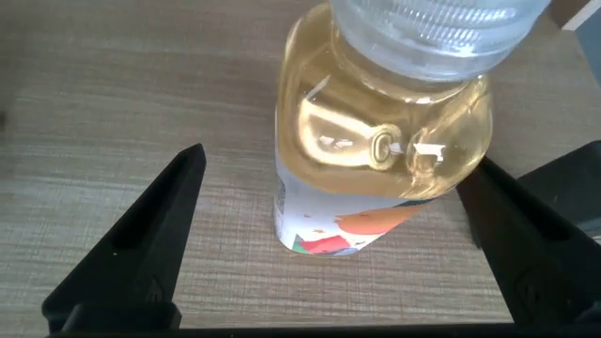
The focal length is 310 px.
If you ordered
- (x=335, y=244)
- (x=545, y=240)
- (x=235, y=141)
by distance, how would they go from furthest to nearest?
1. (x=235, y=141)
2. (x=335, y=244)
3. (x=545, y=240)

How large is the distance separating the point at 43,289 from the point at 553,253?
0.250m

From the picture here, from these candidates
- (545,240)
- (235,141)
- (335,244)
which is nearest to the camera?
(545,240)

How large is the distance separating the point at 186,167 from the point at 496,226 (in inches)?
3.98

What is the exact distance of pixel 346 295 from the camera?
0.647 ft

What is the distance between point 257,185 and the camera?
0.732 feet

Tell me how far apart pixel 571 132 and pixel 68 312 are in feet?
1.193

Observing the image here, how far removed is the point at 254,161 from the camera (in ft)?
0.754

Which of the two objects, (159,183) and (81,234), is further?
(81,234)

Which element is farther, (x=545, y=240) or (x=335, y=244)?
(x=335, y=244)

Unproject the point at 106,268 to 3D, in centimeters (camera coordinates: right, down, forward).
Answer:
(-4.5, 2.3, 7.0)

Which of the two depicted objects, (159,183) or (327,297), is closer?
(159,183)

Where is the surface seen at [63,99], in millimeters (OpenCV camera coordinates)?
(-184, -53, 235)

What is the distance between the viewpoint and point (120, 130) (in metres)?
0.231

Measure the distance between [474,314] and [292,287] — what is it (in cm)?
11.8

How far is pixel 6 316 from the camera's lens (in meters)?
0.178

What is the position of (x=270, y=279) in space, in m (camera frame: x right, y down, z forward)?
(-0.020, 0.072, 0.199)

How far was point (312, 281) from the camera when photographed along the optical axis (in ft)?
0.656

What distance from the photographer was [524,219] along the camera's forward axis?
0.082 meters

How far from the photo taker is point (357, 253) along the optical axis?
0.208 metres

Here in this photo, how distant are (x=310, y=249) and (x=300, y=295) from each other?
33 mm

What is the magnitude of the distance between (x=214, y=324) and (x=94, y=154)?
0.486ft

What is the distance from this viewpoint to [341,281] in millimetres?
201
